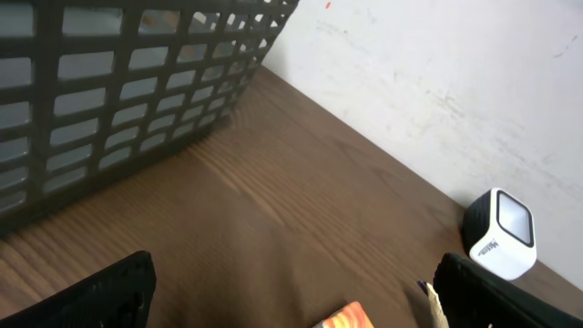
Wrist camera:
Determine whether the grey plastic basket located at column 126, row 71 is positioned to the right of the gripper in the frame. True or false?

false

I want to know how far the grey plastic basket is from the camera.

Around 16.2 centimeters.

